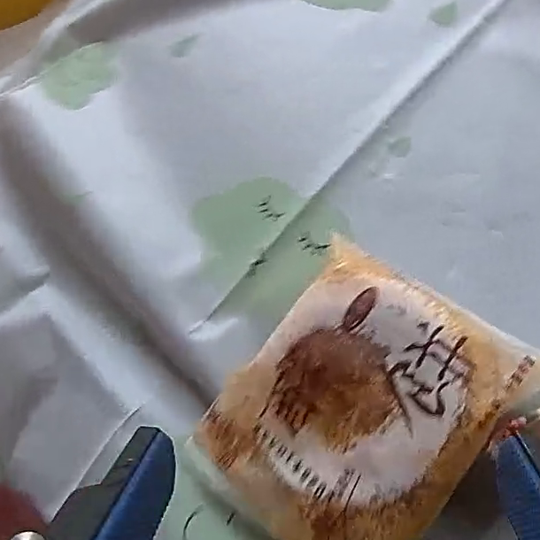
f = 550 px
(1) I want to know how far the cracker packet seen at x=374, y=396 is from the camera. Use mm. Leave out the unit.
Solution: 127
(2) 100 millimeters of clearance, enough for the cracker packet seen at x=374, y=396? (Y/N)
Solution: Y
